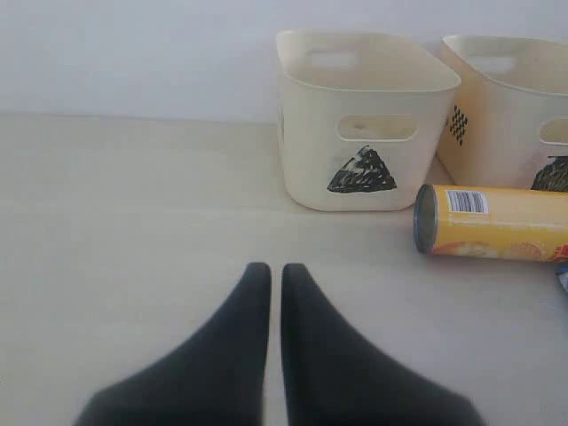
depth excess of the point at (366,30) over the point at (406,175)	16.0cm
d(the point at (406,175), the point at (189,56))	36.9cm
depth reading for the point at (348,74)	65.4cm
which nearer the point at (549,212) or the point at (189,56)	The point at (549,212)
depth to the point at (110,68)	65.3cm
